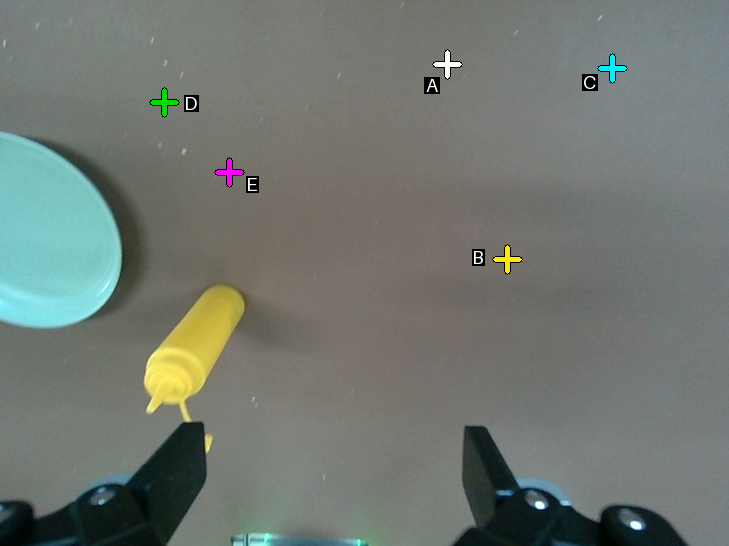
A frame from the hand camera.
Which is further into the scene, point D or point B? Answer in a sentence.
Comparing how far point D and point B are from the camera, the farther is point B.
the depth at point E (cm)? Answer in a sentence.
The z-distance from the camera to point E is 42.9 cm.
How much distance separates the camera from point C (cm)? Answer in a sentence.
Along the camera's viewing axis, point C is 39.6 cm out.
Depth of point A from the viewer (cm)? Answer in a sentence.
The camera's distance to point A comes out to 39.4 cm.
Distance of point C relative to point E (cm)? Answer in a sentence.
Point E and point C are 36.9 cm apart.
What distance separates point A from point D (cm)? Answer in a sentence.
Going straight from point A to point D covers 26.1 cm.
